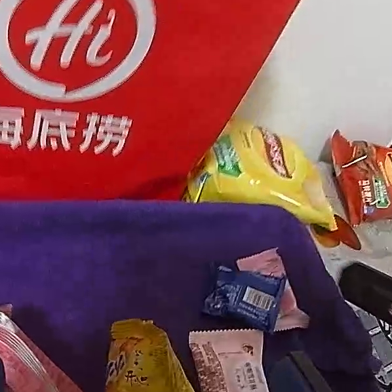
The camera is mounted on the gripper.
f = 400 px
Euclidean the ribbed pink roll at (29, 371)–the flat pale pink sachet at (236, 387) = 13 centimetres
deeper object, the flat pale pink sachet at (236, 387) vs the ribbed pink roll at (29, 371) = the flat pale pink sachet
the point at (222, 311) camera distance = 28 centimetres
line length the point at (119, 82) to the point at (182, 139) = 6 centimetres
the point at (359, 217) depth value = 48 centimetres
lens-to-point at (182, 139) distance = 27 centimetres
